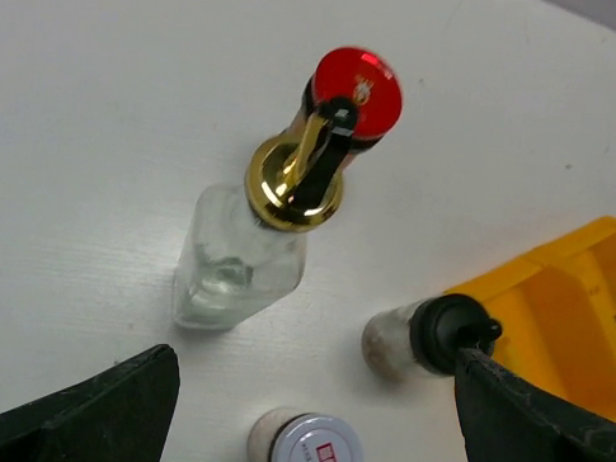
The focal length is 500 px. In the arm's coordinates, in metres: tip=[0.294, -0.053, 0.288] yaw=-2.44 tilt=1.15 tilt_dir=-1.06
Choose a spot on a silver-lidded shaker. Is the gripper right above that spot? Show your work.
Silver-lidded shaker: at (314, 458)
Spot straight below the gripper: (195, 391)
Offset right in the picture ≈ 0.066 m
Offset up in the picture ≈ -0.046 m
Picture right, in the arm's axes = (cos(yaw), sin(yaw)) = (cos(-2.44), sin(-2.44)) = (-0.764, -0.645)
Picture up, in the arm's axes = (-sin(yaw), cos(yaw)) = (0.645, -0.764)
Move = offset right × picture right + offset up × picture up = 0.066 × (-0.764, -0.645) + (-0.046) × (0.645, -0.764) = (-0.080, -0.007) m
Goal = tip + move = (0.294, -0.053) + (-0.080, -0.007) = (0.214, -0.060) m
Distance to move = √((-0.080)² + (-0.007)²) = 0.080 m
Lined up (within 0.02 m)? 0.080 ≥ 0.02, so no
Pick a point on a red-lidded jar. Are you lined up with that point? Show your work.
Red-lidded jar: at (357, 86)
Spot straight below the gripper: (195, 391)
Offset right in the picture ≈ 0.075 m
Offset up in the picture ≈ 0.201 m
Picture right, in the arm's axes = (cos(yaw), sin(yaw)) = (cos(-2.44), sin(-2.44)) = (-0.764, -0.645)
Picture up, in the arm's axes = (-sin(yaw), cos(yaw)) = (0.645, -0.764)
Move = offset right × picture right + offset up × picture up = 0.075 × (-0.764, -0.645) + 0.201 × (0.645, -0.764) = (0.072, -0.202) m
Goal = tip + move = (0.294, -0.053) + (0.072, -0.202) = (0.366, -0.255) m
Distance to move = √(0.072² + (-0.202)²) = 0.214 m
Lined up (within 0.02 m)? 0.214 ≥ 0.02, so no
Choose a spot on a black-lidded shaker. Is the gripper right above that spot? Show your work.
Black-lidded shaker: at (424, 340)
Spot straight below the gripper: (195, 391)
Offset right in the picture ≈ 0.146 m
Offset up in the picture ≈ 0.036 m
Picture right, in the arm's axes = (cos(yaw), sin(yaw)) = (cos(-2.44), sin(-2.44)) = (-0.764, -0.645)
Picture up, in the arm's axes = (-sin(yaw), cos(yaw)) = (0.645, -0.764)
Move = offset right × picture right + offset up × picture up = 0.146 × (-0.764, -0.645) + 0.036 × (0.645, -0.764) = (-0.088, -0.122) m
Goal = tip + move = (0.294, -0.053) + (-0.088, -0.122) = (0.206, -0.175) m
Distance to move = √((-0.088)² + (-0.122)²) = 0.150 m
Lined up (within 0.02 m)? 0.150 ≥ 0.02, so no
